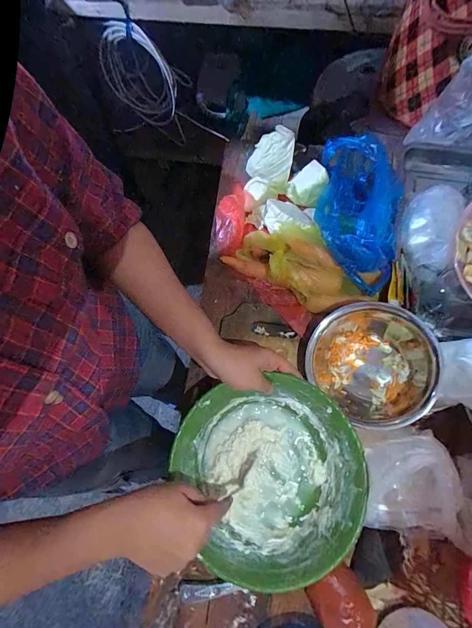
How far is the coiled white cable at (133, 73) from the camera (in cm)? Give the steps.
Opposite edges: (104, 23), (170, 122)
Real span ~ 42.9 cm
Span in the image = sqrt((170 - 104)**2 + (122 - 23)**2) = 119 px
Focal length ~ 320 px
Depth = focal length * real span / span in the image = 320 * 42.9 / 119 = 115.4 cm
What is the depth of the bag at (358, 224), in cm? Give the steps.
Opposite edges: (372, 135), (354, 284)
Real span ~ 25.3 cm
Span in the image = sqrt((372 - 354)**2 + (284 - 135)**2) = 150 px
Depth = focal length * real span / span in the image = 320 * 25.3 / 150 = 54.0 cm
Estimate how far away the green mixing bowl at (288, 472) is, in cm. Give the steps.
Opposite edges: (269, 372), (269, 593)
Real span ~ 29.7 cm
Span in the image = 593 - 372 = 221 px
Depth = focal length * real span / span in the image = 320 * 29.7 / 221 = 43.0 cm
